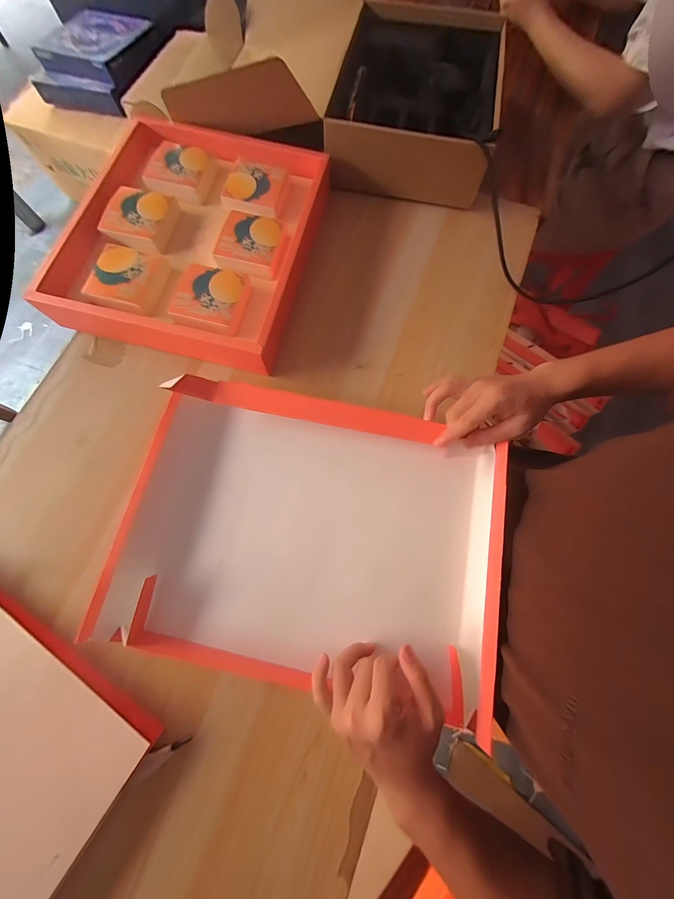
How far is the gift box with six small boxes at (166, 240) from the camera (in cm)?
43.4
